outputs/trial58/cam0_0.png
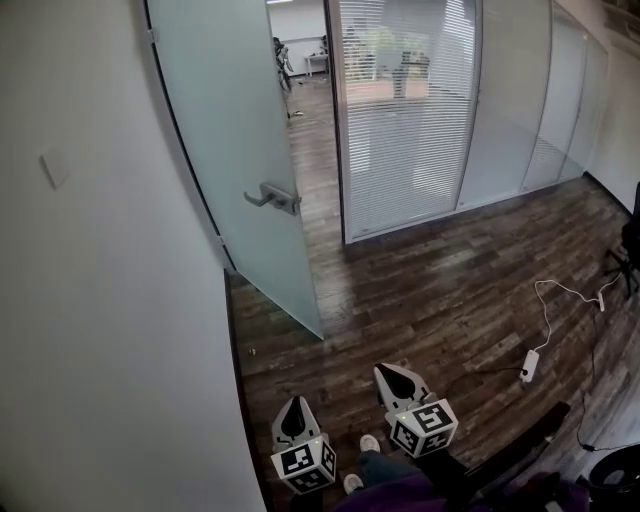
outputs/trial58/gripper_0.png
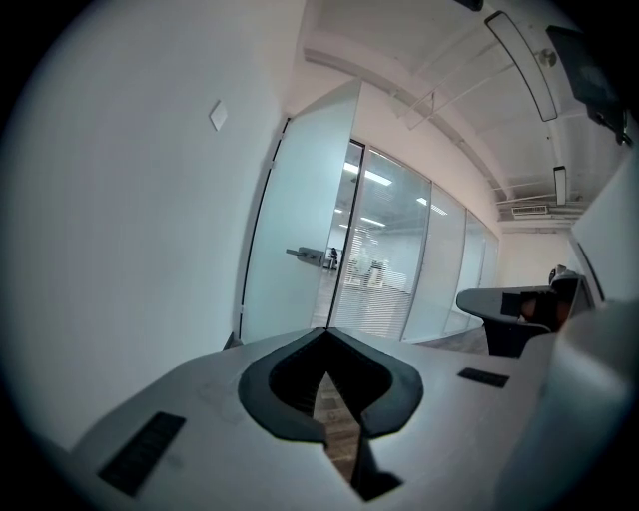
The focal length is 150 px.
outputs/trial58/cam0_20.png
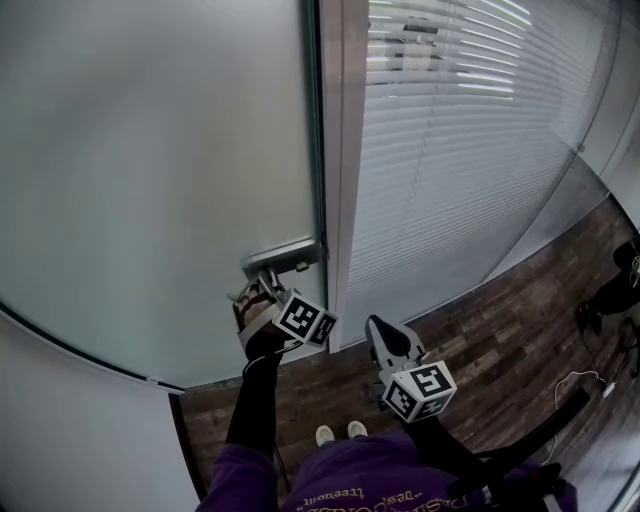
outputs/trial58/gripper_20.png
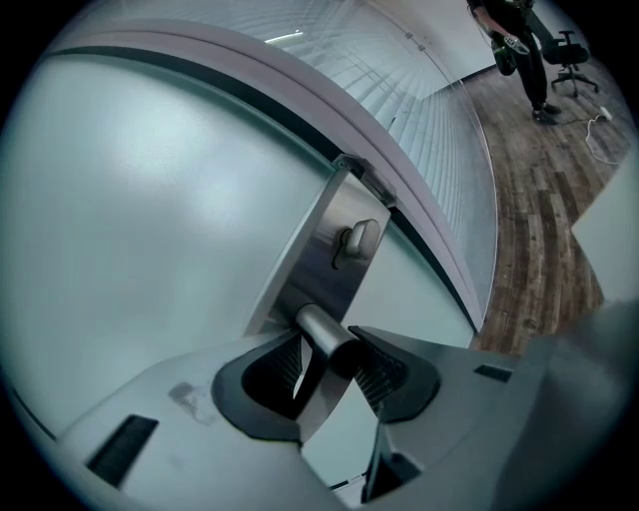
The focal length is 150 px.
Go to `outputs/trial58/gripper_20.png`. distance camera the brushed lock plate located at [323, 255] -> The camera is 0.12 meters from the brushed lock plate located at [323, 255].
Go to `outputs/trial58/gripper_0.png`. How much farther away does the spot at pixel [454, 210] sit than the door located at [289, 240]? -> by 1.02 meters
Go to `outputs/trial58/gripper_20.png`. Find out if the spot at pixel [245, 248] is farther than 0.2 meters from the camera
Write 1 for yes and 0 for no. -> 0
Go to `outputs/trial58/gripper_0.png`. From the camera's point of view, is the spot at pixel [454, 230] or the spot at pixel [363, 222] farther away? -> The spot at pixel [454, 230], I'd say.
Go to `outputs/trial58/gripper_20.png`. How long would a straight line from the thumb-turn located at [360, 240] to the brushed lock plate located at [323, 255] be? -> approx 0.03 meters
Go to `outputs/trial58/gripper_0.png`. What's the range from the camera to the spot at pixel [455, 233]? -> Depth: 1.96 meters.
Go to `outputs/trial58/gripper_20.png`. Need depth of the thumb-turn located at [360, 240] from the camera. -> Looks like 0.11 meters.
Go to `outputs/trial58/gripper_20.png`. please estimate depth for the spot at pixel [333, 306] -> The depth is 0.12 meters.
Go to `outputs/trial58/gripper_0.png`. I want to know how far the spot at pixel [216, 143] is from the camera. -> The camera is 0.45 meters from the spot at pixel [216, 143].
